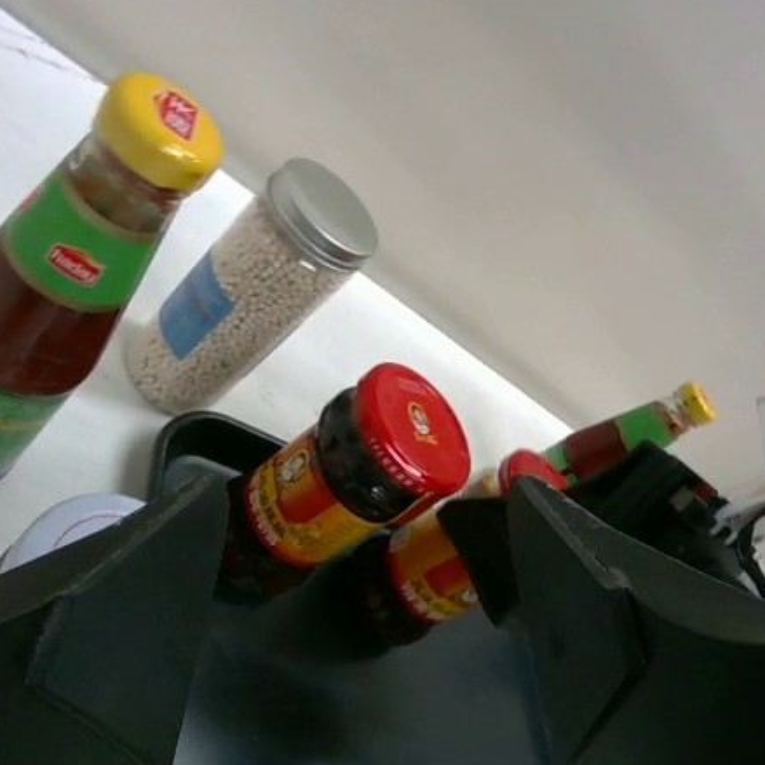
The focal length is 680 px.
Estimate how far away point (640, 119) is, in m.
0.562
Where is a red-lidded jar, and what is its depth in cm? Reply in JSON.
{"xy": [385, 450], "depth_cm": 27.4}
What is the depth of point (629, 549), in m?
0.098
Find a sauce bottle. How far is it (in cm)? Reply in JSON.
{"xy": [21, 323], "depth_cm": 20.9}
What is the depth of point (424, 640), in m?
0.433
